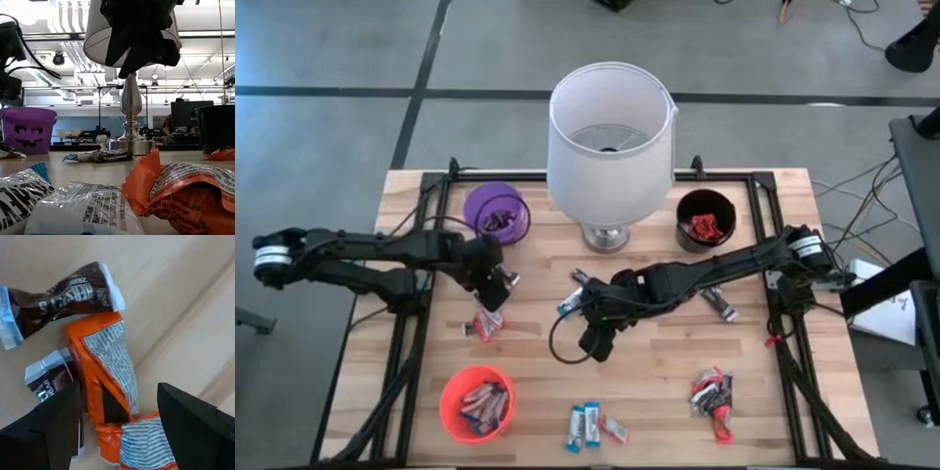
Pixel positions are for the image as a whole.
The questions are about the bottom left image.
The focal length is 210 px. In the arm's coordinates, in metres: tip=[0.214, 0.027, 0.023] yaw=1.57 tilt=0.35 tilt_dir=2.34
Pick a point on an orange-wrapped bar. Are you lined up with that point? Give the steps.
Orange-wrapped bar: at (108, 376)
Spot straight below the gripper: (114, 386)
Offset right in the picture ≈ -0.003 m
Offset up in the picture ≈ 0.006 m
Picture right, in the arm's axes = (cos(yaw), sin(yaw)) = (cos(1.57), sin(1.57)) = (0.001, 1.000)
Picture up, in the arm's axes = (-sin(yaw), cos(yaw)) = (-1.000, 0.001)
Move = offset right × picture right + offset up × picture up = -0.003 × (0.001, 1.000) + 0.006 × (-1.000, 0.001) = (-0.006, -0.003) m
Target = tip + move = (0.214, 0.027) + (-0.006, -0.003) = (0.208, 0.024) m
Length of the move = √((-0.006)² + (-0.003)²) = 0.007 m
Lined up (within 0.02 m)? 0.007 < 0.02, so yes
